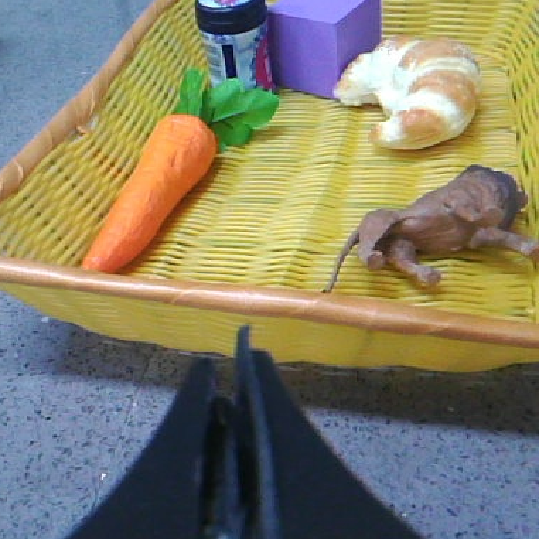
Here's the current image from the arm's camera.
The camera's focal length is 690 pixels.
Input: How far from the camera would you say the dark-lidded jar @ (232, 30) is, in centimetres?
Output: around 45.5 cm
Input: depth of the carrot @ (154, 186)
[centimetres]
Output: around 38.1 cm
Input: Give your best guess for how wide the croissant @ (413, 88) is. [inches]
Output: around 3.7 in
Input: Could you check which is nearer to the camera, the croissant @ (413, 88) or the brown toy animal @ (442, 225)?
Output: the brown toy animal
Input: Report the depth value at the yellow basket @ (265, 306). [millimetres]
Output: around 249 mm
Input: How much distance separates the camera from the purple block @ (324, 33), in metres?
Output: around 0.467 m
